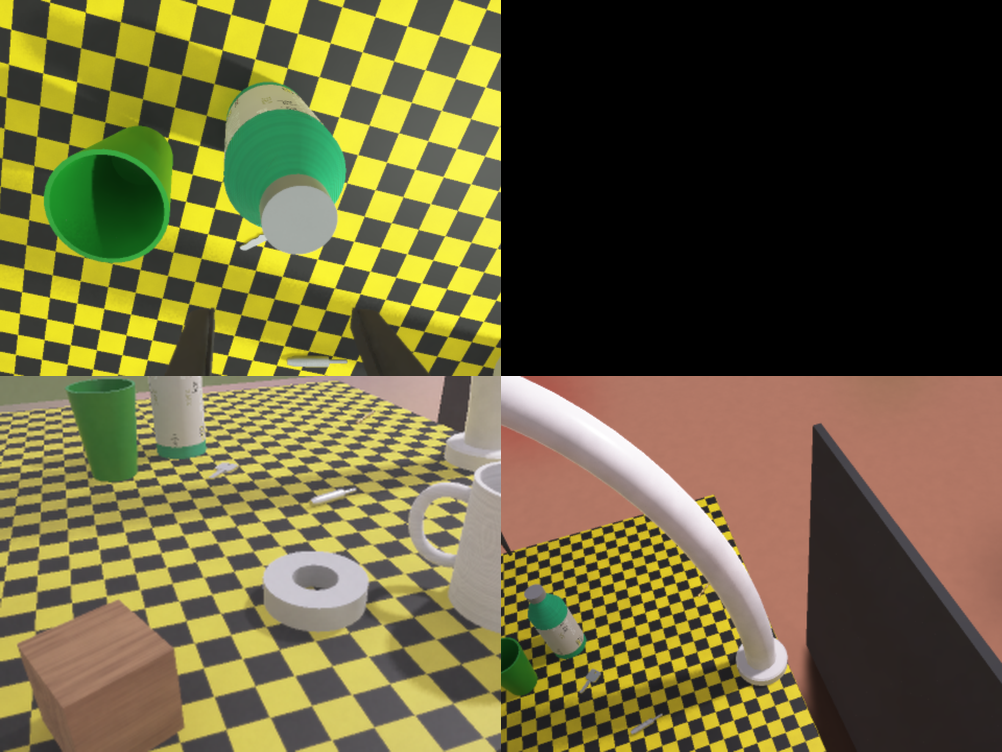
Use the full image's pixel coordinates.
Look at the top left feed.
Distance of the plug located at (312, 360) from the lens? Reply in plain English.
The estimated depth of the plug located at (312, 360) from the camera is 40.1 centimeters.
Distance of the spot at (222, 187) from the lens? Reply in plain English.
The estimated depth of the spot at (222, 187) from the camera is 34.2 centimeters.
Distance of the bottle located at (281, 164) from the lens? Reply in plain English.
The estimated depth of the bottle located at (281, 164) from the camera is 18.5 centimeters.
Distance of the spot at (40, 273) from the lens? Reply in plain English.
The estimated depth of the spot at (40, 273) from the camera is 36.5 centimeters.
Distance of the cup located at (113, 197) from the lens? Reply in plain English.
The estimated depth of the cup located at (113, 197) from the camera is 30.6 centimeters.
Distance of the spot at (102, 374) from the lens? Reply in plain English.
The estimated depth of the spot at (102, 374) from the camera is 40.8 centimeters.
